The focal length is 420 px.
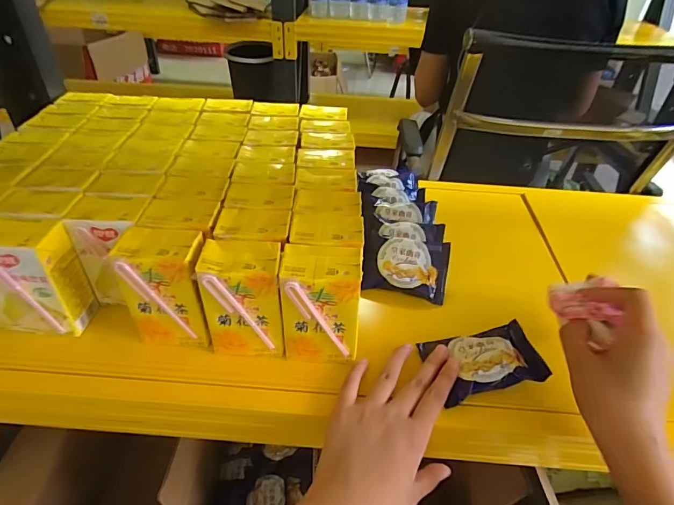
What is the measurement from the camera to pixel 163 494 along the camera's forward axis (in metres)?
0.429

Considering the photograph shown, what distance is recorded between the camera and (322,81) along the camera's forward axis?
217.9cm

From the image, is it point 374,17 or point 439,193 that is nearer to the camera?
point 439,193

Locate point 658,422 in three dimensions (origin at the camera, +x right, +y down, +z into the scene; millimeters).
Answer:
(215, 114, 278)

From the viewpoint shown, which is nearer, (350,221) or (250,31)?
(350,221)

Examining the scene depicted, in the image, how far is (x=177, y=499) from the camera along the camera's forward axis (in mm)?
457

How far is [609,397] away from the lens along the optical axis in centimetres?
29.2

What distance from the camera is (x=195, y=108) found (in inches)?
22.04

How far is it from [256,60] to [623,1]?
108.1cm

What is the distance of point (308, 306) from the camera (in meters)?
0.331

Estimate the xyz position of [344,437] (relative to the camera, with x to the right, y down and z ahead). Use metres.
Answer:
(0.005, 0.139, 0.312)

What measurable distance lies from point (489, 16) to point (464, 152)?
294 mm

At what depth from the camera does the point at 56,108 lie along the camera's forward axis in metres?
0.541

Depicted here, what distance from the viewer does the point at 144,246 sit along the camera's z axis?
0.337m

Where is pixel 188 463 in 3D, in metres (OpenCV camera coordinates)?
(-0.170, 0.242, 0.475)

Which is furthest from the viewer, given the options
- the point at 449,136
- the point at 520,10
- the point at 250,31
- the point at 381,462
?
the point at 250,31

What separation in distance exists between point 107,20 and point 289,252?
153.8 centimetres

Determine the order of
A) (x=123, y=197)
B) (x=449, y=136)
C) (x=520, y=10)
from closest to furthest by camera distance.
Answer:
(x=123, y=197) < (x=449, y=136) < (x=520, y=10)

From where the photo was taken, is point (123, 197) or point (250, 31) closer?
point (123, 197)

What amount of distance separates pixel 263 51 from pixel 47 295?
1300 millimetres

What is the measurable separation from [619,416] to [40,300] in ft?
1.532

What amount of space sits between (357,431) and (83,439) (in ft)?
1.489

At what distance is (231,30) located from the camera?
52.30 inches
